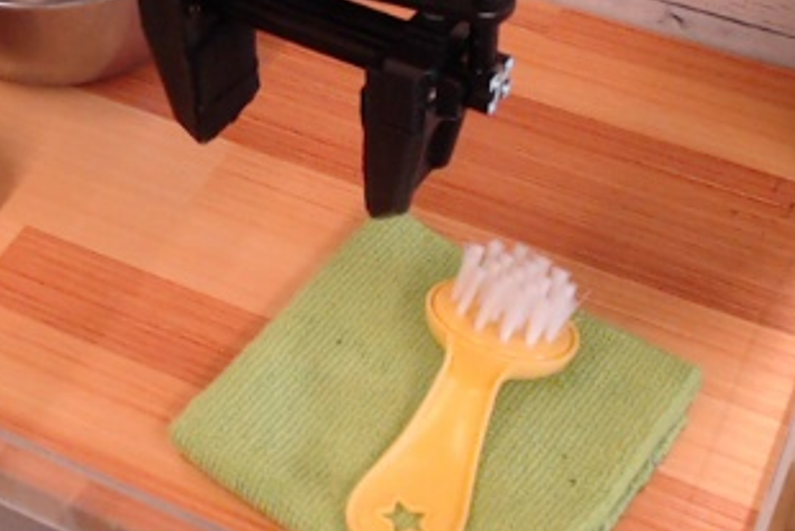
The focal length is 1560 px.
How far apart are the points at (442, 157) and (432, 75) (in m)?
0.05
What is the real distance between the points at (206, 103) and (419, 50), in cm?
7.3
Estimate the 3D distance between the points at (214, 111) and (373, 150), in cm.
5.6
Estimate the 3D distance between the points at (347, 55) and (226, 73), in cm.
4.8
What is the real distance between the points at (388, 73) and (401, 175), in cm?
3.0
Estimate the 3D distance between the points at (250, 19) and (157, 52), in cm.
2.7
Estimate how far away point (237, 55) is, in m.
0.40
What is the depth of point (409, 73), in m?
0.33
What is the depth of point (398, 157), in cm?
35.1
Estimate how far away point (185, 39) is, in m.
0.37
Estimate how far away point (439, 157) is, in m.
0.38
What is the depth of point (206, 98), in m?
0.39
